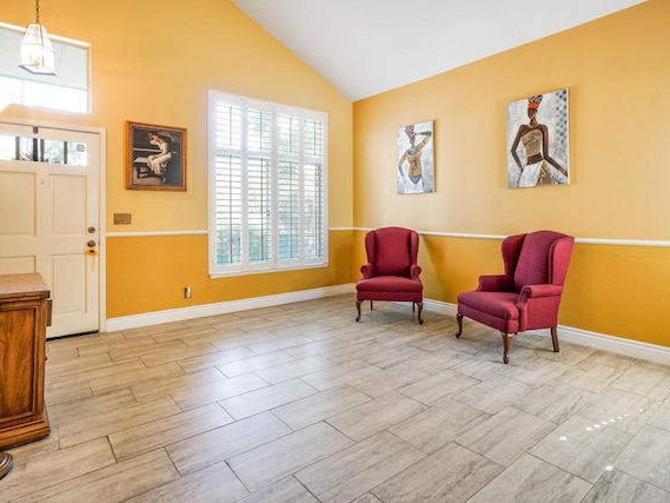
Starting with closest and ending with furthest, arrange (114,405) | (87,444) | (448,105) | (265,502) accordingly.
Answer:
(265,502)
(87,444)
(114,405)
(448,105)

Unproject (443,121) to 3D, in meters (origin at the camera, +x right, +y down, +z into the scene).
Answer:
(1.33, -1.59, 4.96)

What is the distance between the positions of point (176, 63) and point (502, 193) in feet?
12.9

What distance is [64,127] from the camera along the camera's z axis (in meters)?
4.02

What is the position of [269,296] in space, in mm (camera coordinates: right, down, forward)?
(-890, 606, 5529)

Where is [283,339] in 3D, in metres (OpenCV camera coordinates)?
(-0.51, 0.88, 4.06)

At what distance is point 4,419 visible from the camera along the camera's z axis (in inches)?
86.2

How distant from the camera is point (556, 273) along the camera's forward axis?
3.54m

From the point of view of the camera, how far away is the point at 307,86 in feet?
19.0

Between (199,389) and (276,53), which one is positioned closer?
(199,389)

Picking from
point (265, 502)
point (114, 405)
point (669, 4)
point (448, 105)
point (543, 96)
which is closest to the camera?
point (265, 502)

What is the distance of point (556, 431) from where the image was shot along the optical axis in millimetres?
2273

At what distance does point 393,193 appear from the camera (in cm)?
569

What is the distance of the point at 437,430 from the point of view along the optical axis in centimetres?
230

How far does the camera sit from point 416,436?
224cm

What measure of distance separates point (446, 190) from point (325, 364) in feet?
8.99

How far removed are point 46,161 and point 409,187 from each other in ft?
13.2

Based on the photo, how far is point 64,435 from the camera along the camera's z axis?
7.53 feet

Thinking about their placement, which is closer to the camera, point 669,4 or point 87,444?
point 87,444

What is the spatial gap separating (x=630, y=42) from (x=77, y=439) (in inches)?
195

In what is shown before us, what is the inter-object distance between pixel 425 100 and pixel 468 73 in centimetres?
64

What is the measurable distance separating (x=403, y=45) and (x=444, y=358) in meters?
3.55

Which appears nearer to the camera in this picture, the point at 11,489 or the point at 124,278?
the point at 11,489
